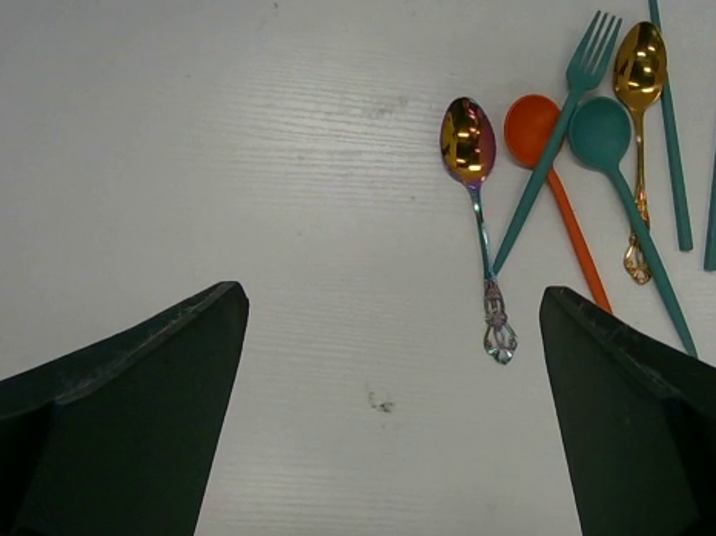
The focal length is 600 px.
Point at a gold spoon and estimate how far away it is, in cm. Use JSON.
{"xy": [641, 59], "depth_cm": 37.0}
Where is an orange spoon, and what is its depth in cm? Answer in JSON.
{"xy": [532, 119], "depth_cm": 36.9}
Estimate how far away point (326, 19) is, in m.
0.392
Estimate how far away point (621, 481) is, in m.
0.094
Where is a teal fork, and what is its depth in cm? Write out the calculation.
Location: (590, 62)
Opposite edges: (509, 224), (612, 17)
Size in pixels = √((612 - 509)² + (224 - 17)²) = 231 px
True size ≈ 15.3 cm
Distance from the camera = focal length · true size / size in pixels = 600 · 15.3 / 231 = 39.7 cm
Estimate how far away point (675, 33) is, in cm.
39.4
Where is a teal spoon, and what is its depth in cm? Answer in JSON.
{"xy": [599, 134], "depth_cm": 37.3}
